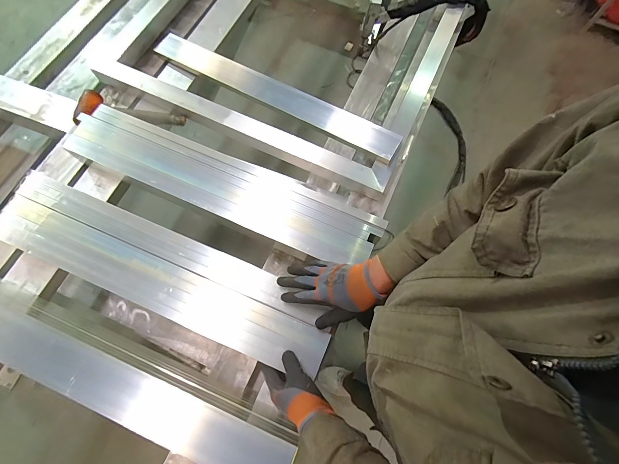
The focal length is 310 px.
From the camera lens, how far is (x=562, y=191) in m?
0.238

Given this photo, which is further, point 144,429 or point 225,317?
point 225,317

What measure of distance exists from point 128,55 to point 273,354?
0.905 m

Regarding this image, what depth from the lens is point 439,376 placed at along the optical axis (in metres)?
0.295

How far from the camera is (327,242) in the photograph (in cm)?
68.8

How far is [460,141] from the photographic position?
1753 millimetres

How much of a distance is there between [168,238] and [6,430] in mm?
1236

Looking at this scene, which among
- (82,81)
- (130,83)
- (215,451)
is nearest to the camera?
(215,451)

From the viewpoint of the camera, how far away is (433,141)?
1.773 metres

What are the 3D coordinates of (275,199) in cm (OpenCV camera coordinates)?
(-7.7, -7.4, 71.6)

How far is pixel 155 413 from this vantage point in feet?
1.654

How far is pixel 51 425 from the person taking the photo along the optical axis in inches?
50.42

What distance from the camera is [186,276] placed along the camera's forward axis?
65.5 cm

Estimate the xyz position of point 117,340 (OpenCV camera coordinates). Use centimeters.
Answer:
(-39.2, 22.1, 63.9)

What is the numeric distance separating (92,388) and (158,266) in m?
0.238

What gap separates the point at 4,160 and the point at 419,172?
1876mm

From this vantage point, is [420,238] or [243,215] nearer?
[420,238]

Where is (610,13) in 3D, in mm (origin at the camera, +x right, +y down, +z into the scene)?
(1824, -1324, 1899)

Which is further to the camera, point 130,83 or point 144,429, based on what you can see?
point 130,83

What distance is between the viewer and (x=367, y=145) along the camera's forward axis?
2.557 feet

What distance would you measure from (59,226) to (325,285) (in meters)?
0.594

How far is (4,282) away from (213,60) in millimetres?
758

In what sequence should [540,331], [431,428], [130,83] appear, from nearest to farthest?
[540,331]
[431,428]
[130,83]
